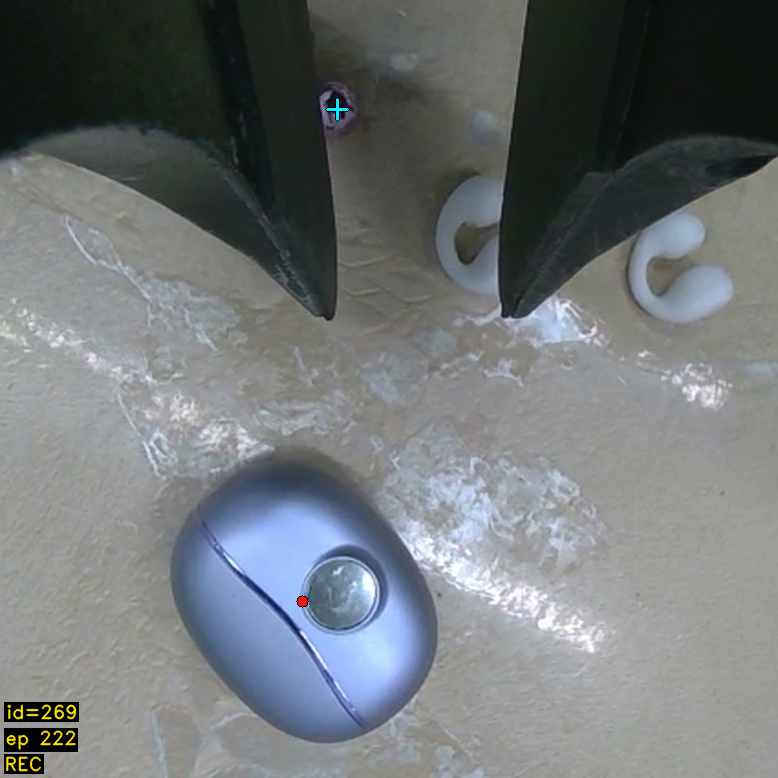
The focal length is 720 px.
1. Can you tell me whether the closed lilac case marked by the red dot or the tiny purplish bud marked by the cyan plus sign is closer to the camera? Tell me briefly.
The closed lilac case is closer.
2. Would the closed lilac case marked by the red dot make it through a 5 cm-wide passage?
No.
